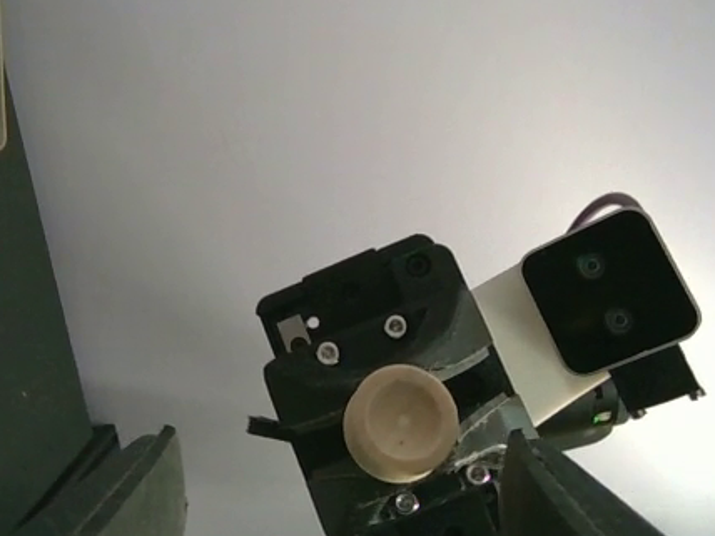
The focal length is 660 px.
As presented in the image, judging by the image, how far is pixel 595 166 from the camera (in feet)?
2.400

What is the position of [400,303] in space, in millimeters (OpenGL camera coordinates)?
(13, -11, -208)

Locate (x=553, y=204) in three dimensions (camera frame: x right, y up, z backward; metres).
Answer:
(0.219, 0.072, -0.737)

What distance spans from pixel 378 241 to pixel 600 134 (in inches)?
10.75

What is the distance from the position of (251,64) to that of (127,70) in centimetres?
13.5

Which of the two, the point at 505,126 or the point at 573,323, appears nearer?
the point at 573,323

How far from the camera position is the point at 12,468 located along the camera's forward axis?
54.6cm

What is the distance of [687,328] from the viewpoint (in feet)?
0.638

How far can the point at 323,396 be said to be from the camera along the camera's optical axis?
0.160 metres

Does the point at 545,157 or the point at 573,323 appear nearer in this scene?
the point at 573,323

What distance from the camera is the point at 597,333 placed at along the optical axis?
20.4 centimetres

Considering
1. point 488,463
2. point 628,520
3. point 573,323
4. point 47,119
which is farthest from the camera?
point 47,119

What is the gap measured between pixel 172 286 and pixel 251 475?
242mm

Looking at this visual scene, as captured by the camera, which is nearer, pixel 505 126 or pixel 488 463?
pixel 488 463

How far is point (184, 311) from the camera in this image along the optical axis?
0.743 m

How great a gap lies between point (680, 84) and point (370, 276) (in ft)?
2.114

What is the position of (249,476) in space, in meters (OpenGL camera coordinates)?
(-0.128, -0.246, -0.779)

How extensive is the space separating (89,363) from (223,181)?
0.260 meters

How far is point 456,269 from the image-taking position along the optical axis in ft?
0.671

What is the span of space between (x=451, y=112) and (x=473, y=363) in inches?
22.72

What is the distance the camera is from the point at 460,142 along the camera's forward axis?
724mm

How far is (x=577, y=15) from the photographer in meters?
0.707

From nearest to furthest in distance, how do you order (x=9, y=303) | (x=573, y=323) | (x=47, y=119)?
(x=573, y=323) → (x=9, y=303) → (x=47, y=119)
